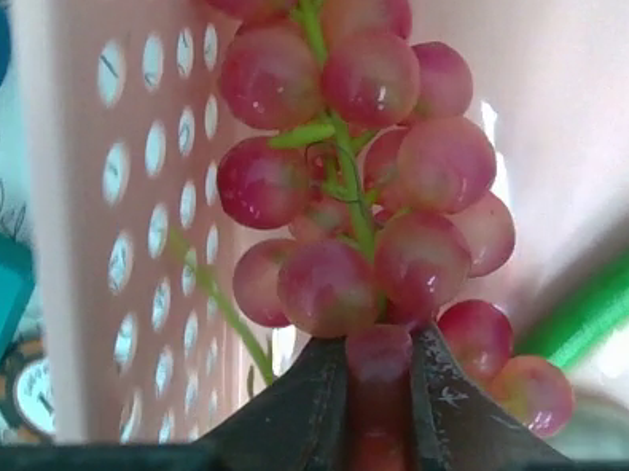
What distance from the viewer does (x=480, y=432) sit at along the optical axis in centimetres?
8.1

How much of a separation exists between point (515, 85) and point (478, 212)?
0.045m

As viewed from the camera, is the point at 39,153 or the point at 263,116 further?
the point at 263,116

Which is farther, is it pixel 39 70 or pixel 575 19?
pixel 575 19

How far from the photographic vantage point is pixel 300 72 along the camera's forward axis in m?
0.128

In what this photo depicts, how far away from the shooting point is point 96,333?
0.364 ft

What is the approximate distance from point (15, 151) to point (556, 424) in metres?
0.149

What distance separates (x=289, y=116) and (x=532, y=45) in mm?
66

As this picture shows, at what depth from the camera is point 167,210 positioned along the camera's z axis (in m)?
0.134

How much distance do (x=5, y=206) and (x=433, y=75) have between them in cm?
12.0

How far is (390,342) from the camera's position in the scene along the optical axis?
11.3cm

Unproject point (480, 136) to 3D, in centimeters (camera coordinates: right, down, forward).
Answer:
(3.2, -1.9, 12.8)

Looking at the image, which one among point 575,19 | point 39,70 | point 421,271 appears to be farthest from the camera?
point 575,19

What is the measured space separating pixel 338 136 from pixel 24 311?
0.115 m

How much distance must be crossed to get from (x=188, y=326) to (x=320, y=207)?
0.044 m

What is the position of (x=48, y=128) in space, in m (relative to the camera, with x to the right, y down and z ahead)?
(-0.034, -0.014, 0.094)

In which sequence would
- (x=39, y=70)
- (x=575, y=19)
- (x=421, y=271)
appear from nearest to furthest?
(x=39, y=70)
(x=421, y=271)
(x=575, y=19)

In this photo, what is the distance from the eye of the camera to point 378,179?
129mm

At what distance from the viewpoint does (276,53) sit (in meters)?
0.128

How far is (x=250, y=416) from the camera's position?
0.298ft

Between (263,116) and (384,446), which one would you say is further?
(263,116)

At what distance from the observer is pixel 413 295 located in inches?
4.75

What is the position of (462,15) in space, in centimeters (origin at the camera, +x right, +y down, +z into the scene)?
(3.5, -5.1, 15.7)
